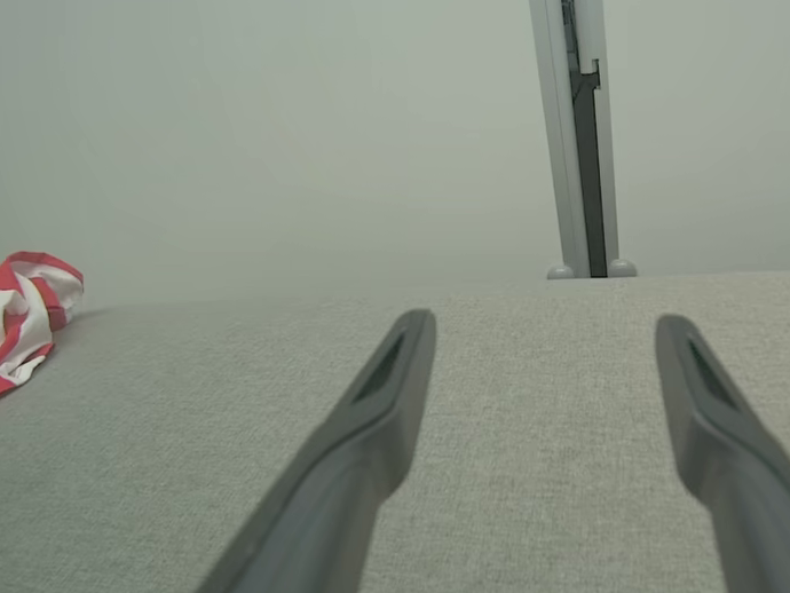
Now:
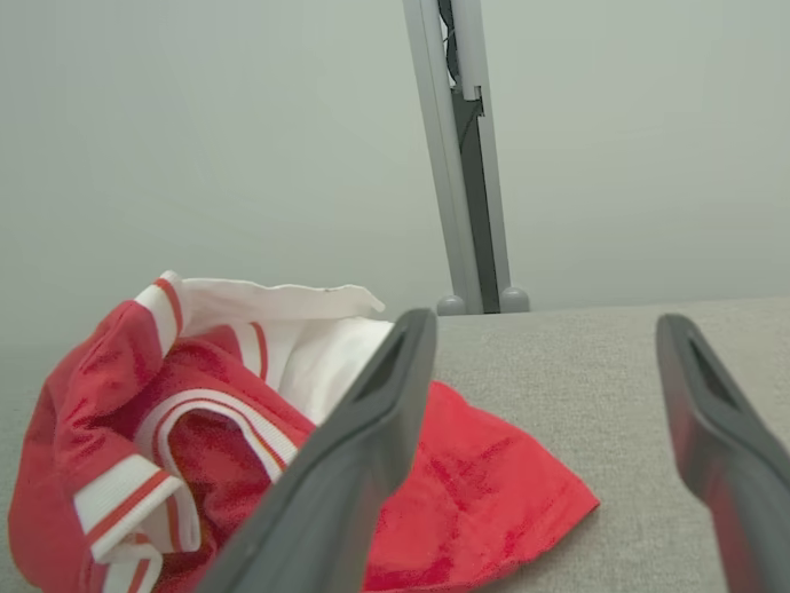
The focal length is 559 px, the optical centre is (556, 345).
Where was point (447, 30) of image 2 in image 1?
[566, 6]
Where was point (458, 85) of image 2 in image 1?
[576, 59]
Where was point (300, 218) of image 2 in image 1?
[422, 191]
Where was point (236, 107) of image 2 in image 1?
[369, 86]
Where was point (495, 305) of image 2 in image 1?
[602, 273]
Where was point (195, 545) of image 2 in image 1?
hidden
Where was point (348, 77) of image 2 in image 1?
[473, 54]
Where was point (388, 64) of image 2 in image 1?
[511, 41]
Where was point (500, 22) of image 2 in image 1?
out of view
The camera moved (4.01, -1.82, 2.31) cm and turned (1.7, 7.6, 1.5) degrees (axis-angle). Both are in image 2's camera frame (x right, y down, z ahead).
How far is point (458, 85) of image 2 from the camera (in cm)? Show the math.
Match in image 1: (576, 59)
Lens distortion: small
With the camera's turn undone = (576, 59) rotated by (-1.7, -7.6, -1.5) degrees = (495, 79)
Parallax in x = 495 − 458 = 37 px
Pixels from centre = 495 − 556 = -61 px
Depth = (focal length × move right − pixels from centre × move ahead) / parallax = (559 × 4.01 − (-61) × 2.31) / 37 = (2241.59 − (-140.91)) / 37 = 2382.5 / 37 = 64.4 cm
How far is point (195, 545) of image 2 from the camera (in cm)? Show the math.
Match in image 1: hidden, so can't triangulate
Depth ≈ 19.1 cm
